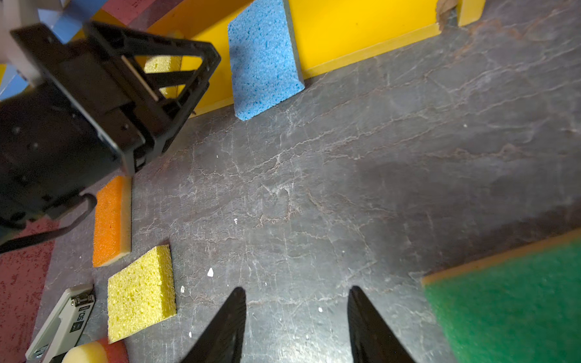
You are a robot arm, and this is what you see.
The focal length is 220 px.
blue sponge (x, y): (265, 54)
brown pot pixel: brown pot not visible
